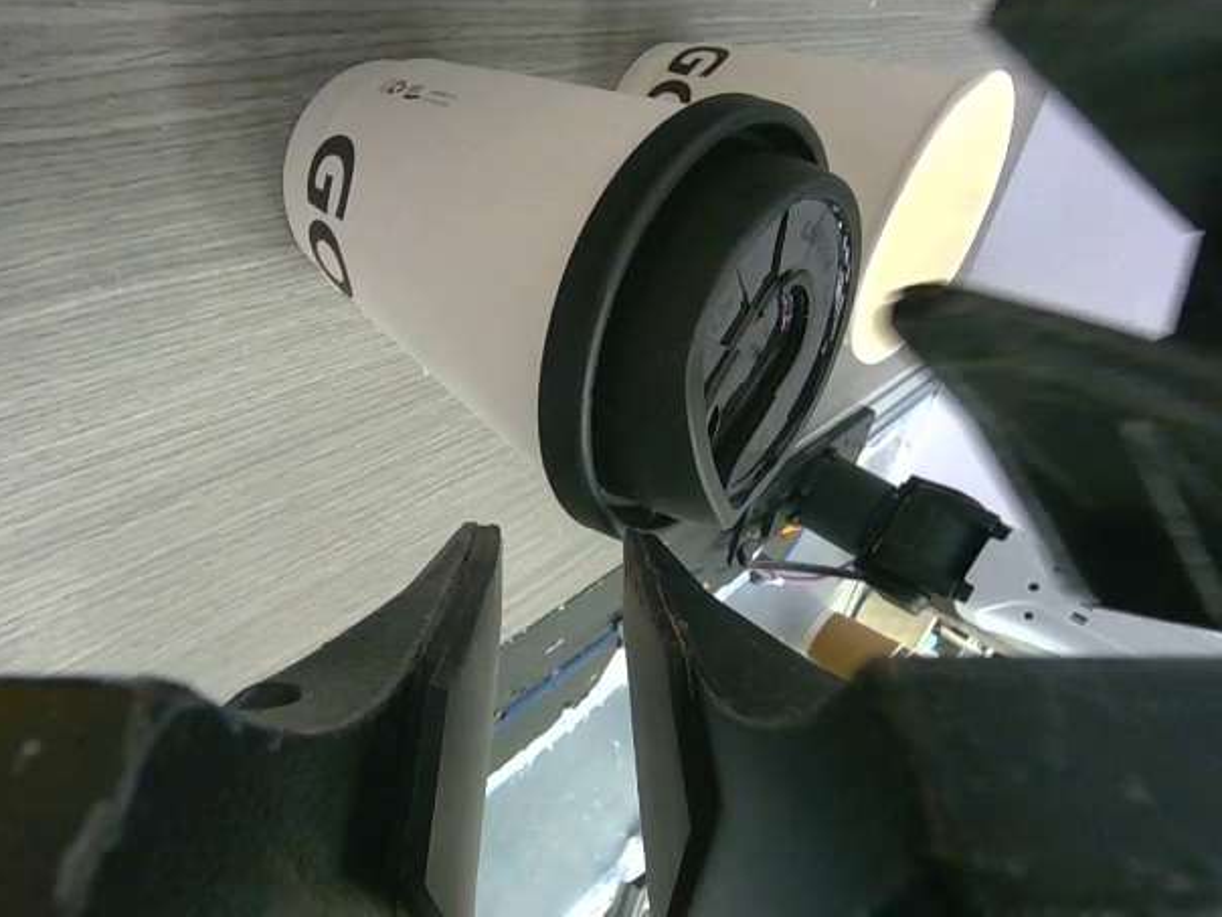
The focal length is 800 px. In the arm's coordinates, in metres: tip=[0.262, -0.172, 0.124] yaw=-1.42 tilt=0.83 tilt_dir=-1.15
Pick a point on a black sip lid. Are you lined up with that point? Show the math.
Black sip lid: at (699, 324)
Going straight down, the gripper lands at: (249, 319)
Error right in the image ≈ 0.017 m
Error up in the image ≈ 0.044 m
Image right, in the arm's axes = (cos(yaw), sin(yaw)) = (cos(-1.42), sin(-1.42)) = (0.150, -0.989)
Image up, in the arm's axes = (-sin(yaw), cos(yaw)) = (0.989, 0.150)
Move = error right × image right + error up × image up = 0.017 × (0.150, -0.989) + 0.044 × (0.989, 0.150) = (0.046, -0.010) m
New position = tip + move = (0.262, -0.172) + (0.046, -0.010) = (0.308, -0.182) m
Length of the move = √(0.046² + (-0.010)²) = 0.047 m
Lined up (within 0.02 m)? 0.047 ≥ 0.02, so no
